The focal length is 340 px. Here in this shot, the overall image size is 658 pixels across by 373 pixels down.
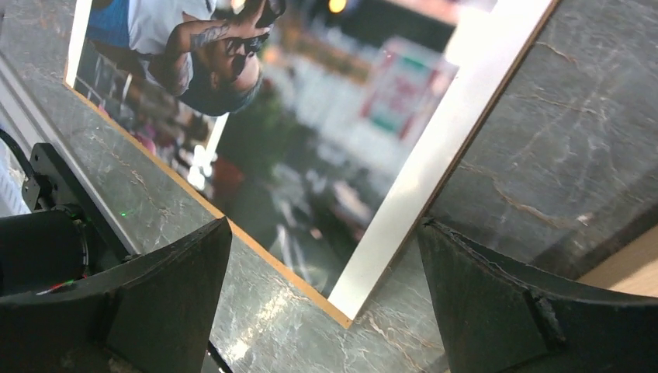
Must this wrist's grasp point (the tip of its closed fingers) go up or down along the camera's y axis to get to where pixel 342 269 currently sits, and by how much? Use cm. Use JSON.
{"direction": "down", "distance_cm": 2.6}

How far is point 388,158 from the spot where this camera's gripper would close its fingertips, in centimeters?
4.3

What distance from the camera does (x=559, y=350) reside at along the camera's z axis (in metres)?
0.06

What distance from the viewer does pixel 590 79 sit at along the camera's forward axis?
0.12 m

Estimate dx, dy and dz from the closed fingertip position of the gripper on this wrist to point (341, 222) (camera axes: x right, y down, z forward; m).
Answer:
(0.009, 0.001, 0.022)

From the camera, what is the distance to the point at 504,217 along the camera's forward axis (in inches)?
5.42

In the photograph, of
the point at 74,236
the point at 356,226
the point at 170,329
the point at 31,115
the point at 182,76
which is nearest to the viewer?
the point at 170,329

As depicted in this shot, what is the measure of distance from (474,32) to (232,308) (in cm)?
20.5

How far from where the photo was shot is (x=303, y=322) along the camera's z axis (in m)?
0.19

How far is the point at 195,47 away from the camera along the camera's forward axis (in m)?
0.20

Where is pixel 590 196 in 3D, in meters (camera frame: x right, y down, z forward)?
(0.098, 0.003, 0.124)

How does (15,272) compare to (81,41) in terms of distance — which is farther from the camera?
(81,41)

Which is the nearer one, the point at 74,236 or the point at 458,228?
the point at 458,228

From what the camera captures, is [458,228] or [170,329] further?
[458,228]

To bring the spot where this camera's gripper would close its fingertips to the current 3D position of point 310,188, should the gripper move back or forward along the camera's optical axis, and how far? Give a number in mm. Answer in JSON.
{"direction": "forward", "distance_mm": 28}

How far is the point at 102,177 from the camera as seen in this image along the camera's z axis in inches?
10.85

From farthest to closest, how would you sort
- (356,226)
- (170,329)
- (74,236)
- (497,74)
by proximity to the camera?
(74,236) → (356,226) → (497,74) → (170,329)

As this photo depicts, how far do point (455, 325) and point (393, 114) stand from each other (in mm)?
90

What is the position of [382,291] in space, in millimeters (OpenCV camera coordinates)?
(28, 52, 167)

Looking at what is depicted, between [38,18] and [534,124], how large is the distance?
0.40m

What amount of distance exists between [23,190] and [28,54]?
0.13m

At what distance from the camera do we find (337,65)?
0.532ft

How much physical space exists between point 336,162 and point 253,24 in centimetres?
9.0

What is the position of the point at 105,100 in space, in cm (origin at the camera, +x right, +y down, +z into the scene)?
(-17.2, -6.7, 25.8)

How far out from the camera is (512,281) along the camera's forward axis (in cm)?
7.8

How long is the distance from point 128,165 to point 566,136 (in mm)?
276

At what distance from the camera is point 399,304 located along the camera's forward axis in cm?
16.3
